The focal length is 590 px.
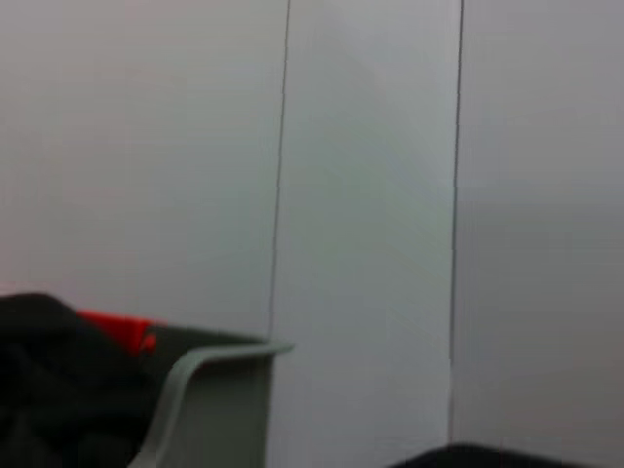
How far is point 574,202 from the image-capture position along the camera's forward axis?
0.843 metres

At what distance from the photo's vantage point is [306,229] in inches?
25.45

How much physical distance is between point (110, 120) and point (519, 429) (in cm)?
68.1

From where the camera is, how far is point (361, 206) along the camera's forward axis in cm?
73.3

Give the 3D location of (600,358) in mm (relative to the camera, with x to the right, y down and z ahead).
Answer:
(387, 160, 788)

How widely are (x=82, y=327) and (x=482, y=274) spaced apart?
2.348ft

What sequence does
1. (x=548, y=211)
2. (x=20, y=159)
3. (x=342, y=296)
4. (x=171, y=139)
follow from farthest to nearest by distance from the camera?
(x=548, y=211), (x=342, y=296), (x=171, y=139), (x=20, y=159)

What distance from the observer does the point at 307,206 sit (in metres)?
0.648

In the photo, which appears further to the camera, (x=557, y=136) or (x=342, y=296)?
(x=557, y=136)

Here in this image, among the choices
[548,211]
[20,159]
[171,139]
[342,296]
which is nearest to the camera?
[20,159]

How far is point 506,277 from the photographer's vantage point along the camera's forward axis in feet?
2.872

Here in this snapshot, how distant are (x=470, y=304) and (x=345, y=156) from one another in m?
0.337

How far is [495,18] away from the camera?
3.187 ft

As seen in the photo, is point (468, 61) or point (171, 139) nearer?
point (171, 139)

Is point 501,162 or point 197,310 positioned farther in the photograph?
point 501,162

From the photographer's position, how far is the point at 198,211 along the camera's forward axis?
523mm

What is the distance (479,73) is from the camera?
0.966m

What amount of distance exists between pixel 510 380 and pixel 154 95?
63.3cm

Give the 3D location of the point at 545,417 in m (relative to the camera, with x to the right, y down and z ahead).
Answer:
(0.325, 0.246, 0.813)

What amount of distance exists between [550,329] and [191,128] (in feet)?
1.907

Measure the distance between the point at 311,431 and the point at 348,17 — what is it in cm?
48.9

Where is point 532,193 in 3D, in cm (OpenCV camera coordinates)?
(33.4, -6.3, 87.9)

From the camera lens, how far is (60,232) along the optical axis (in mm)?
421
